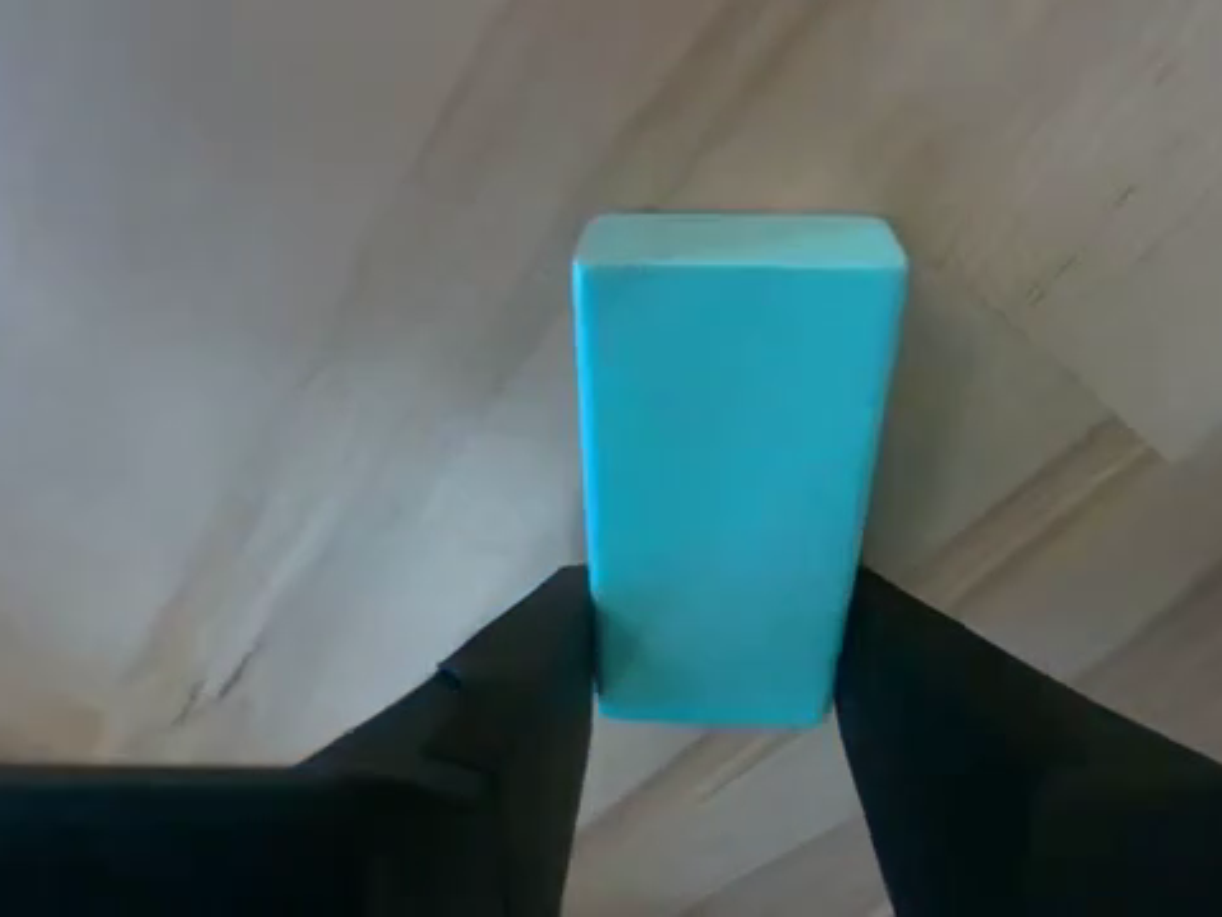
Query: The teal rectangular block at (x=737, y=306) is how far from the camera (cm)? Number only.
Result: 7.5
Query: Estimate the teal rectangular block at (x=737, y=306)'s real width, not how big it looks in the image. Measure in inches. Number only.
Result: 1.2
